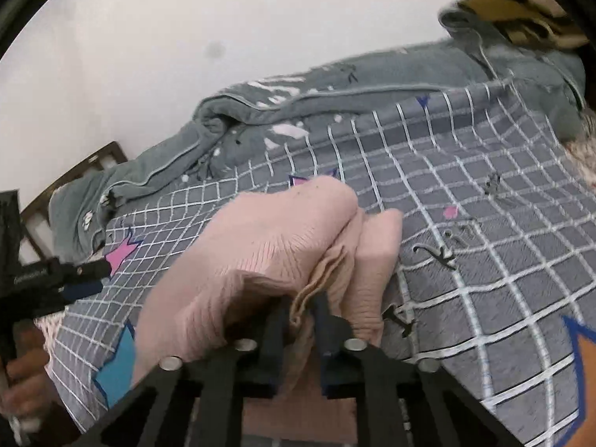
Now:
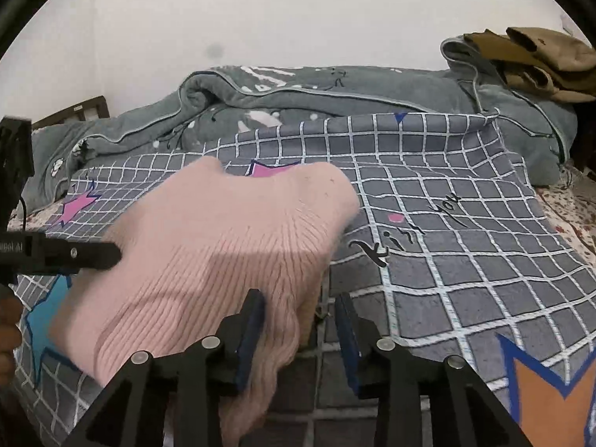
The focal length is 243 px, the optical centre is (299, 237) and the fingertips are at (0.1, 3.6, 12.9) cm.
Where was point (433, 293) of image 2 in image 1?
[502, 285]
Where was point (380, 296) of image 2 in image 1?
[458, 301]
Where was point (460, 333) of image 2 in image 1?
[531, 320]
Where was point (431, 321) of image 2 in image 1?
[505, 314]
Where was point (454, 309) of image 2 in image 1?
[522, 297]
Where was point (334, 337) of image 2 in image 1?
[428, 346]
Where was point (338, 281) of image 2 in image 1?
[416, 290]
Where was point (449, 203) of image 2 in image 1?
[493, 183]
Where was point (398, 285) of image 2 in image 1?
[471, 285]
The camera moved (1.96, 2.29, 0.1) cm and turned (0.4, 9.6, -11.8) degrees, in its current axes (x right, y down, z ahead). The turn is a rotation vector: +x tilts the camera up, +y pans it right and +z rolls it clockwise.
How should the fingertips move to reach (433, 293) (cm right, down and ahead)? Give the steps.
In image 1: (502, 285)
Lens distortion: too large to triangulate
Depth by eye ~ 14.0 cm
Right of the camera ~ 8.9 cm
Down from the camera ~ 3.7 cm
Offset = (right, down, depth) - fingertips = (8.9, 3.7, 14.0) - (0.1, 3.6, 12.9) = (8.8, 0.1, 1.1) cm
Between the fingers? no
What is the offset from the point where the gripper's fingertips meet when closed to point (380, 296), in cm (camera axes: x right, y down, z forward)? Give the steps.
In image 1: (458, 301)
Lens distortion: too large to triangulate
Depth by eye ~ 14.3 cm
Right of the camera ~ 5.0 cm
Down from the camera ~ 3.7 cm
Offset = (right, down, depth) - fingertips = (5.0, 3.7, 14.3) - (0.1, 3.6, 12.9) = (4.9, 0.1, 1.4) cm
Between the fingers? maybe
